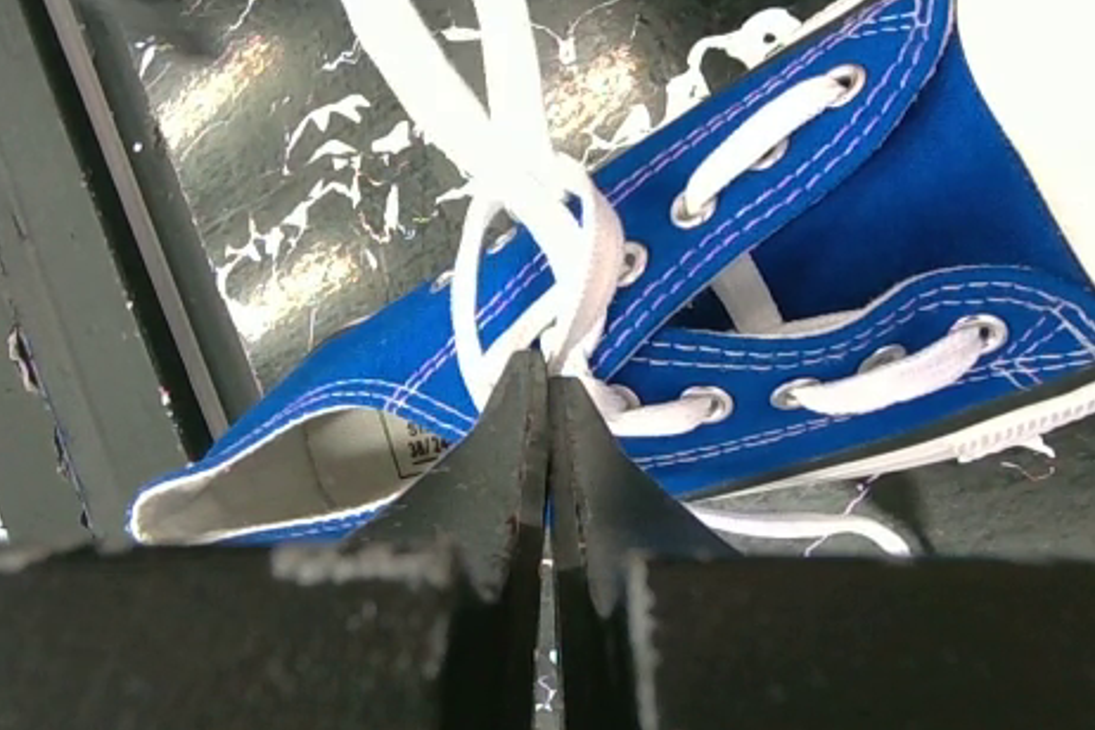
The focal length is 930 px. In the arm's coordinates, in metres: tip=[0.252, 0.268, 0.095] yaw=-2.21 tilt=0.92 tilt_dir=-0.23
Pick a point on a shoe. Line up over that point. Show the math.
Shoe: pixel (859, 240)
Where the gripper would land: (550, 393)
Offset right in the picture ≈ 0.041 m
Offset up in the picture ≈ 0.023 m
Picture right, in the arm's axes = (cos(yaw), sin(yaw)) = (cos(-2.21), sin(-2.21)) = (-0.597, -0.803)
Picture up, in the arm's axes = (-sin(yaw), cos(yaw)) = (0.803, -0.597)
Move = offset right · picture right + offset up · picture up = 0.041 · (-0.597, -0.803) + 0.023 · (0.803, -0.597) = (-0.006, -0.047) m
Goal = tip + move = (0.252, 0.268) + (-0.006, -0.047) = (0.246, 0.221) m
Length of the move = √((-0.006)² + (-0.047)²) = 0.047 m
Lined up before moving (within 0.02 m)? 0.047 ≥ 0.02, so no
